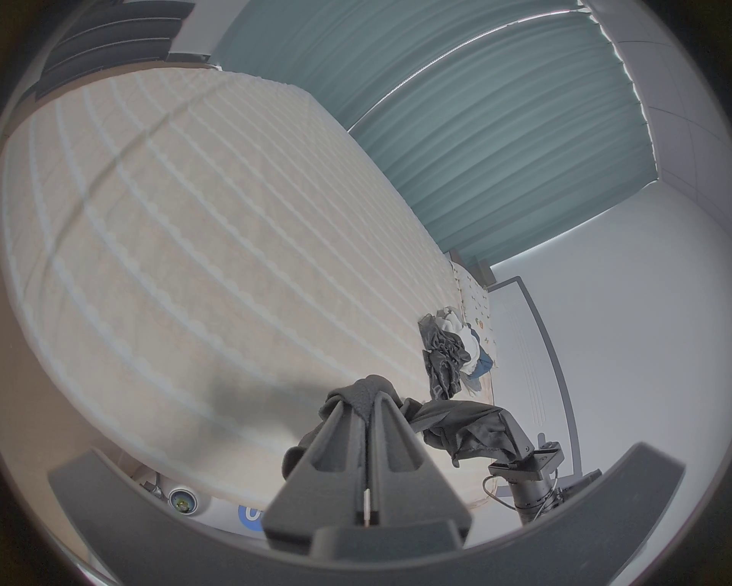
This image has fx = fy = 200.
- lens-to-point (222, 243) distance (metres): 0.25
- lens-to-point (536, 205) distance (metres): 1.25
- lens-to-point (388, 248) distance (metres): 0.69
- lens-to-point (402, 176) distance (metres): 1.41
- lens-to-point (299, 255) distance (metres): 0.37
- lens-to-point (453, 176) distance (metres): 1.31
